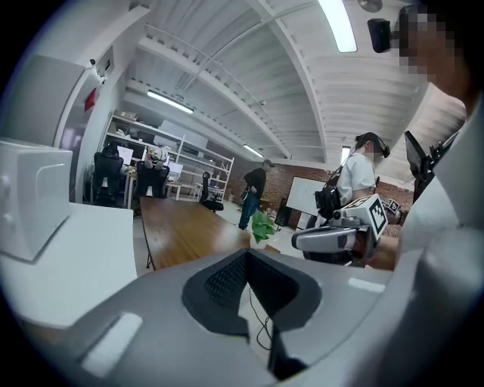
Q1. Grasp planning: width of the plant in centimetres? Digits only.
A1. 9.8

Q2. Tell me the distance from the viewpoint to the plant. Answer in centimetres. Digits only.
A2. 52.1

